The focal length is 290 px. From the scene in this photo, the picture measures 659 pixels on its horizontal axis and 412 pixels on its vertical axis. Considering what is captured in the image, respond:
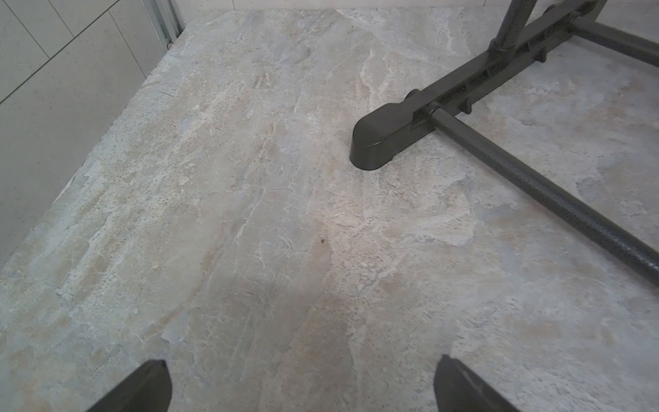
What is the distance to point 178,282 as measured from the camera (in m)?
0.173

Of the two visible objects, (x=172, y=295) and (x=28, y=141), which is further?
(x=28, y=141)

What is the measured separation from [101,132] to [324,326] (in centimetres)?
31.0

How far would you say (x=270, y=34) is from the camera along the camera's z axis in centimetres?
33.8

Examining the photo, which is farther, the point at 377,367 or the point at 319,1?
the point at 319,1

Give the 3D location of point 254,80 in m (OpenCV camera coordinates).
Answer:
(-0.077, -0.119, 0.286)

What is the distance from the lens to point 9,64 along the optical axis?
21.0 cm

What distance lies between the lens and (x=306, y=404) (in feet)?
0.460

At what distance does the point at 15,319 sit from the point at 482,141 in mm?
323

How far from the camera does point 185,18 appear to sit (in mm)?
378

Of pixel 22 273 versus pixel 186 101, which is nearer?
pixel 22 273

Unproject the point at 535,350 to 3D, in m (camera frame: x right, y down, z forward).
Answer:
(0.102, 0.068, 0.154)

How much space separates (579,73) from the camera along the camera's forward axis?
270mm

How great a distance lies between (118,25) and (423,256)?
0.379 m

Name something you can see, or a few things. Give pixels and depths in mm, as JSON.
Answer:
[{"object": "table", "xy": [260, 204], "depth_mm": 203}]

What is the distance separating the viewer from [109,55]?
0.291 meters

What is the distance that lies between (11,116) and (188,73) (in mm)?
154

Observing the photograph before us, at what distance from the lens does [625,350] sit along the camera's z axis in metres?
0.154
